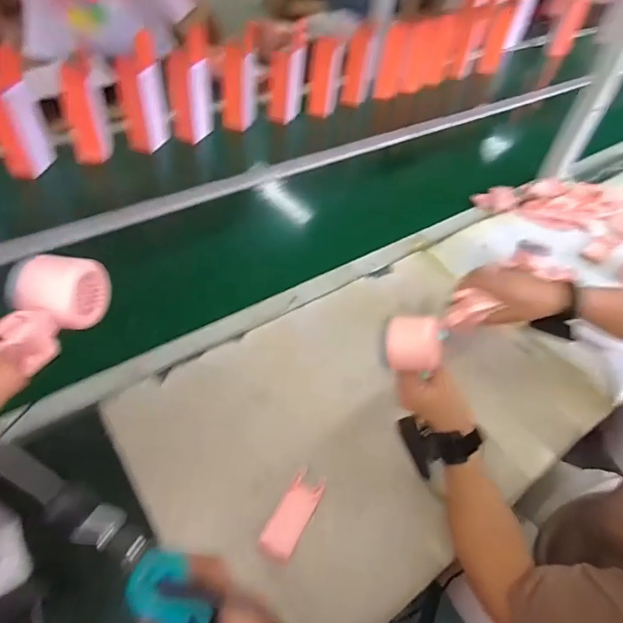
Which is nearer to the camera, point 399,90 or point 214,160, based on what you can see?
point 214,160

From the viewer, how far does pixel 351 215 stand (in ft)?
4.797

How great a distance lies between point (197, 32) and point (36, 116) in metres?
0.373

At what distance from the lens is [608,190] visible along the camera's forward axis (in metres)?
1.041

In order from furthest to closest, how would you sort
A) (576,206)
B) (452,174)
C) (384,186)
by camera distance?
1. (452,174)
2. (384,186)
3. (576,206)

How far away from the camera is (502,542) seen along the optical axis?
0.486 meters

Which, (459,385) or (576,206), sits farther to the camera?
(576,206)

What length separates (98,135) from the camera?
946 millimetres

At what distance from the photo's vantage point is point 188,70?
94.0cm

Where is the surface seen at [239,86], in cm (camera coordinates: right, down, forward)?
(-17.1, -53.8, 105.4)

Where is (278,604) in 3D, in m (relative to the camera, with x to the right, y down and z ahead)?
(-0.034, 0.298, 0.470)

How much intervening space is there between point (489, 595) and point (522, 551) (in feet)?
0.192

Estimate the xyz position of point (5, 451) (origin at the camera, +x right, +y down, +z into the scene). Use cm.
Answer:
(-34.8, 15.8, 51.4)

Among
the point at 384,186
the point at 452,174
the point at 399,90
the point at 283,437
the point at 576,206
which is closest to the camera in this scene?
the point at 283,437

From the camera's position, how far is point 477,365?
65.1 centimetres

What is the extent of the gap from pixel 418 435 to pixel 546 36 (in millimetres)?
1823

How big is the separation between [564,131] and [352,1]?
1087 mm

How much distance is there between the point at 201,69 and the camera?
3.124 ft

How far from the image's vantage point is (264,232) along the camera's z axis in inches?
51.11

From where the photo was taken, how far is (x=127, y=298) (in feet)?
2.412

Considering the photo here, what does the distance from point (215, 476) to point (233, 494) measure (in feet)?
0.108

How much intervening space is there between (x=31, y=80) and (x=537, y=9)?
1720 mm

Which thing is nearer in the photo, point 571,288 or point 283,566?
point 283,566
